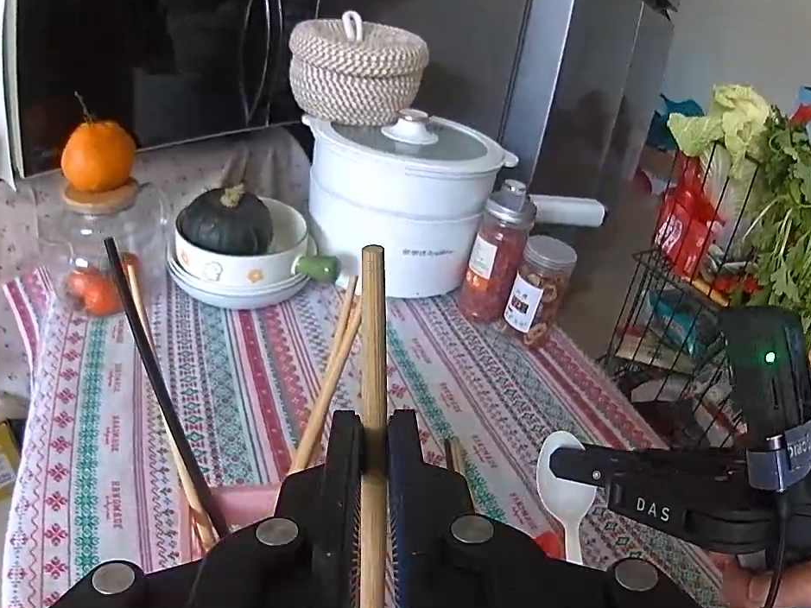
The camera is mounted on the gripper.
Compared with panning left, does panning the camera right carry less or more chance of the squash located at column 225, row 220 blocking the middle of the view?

less

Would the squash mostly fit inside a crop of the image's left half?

yes

